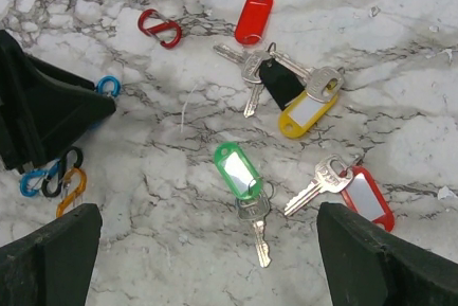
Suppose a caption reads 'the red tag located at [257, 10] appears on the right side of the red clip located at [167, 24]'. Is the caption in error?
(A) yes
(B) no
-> (B)
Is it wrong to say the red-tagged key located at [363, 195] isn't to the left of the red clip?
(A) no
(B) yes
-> (A)
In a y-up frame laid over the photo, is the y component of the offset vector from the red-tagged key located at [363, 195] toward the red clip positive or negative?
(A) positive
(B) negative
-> (A)
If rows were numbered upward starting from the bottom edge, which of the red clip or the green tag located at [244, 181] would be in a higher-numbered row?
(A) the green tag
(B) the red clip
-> (B)
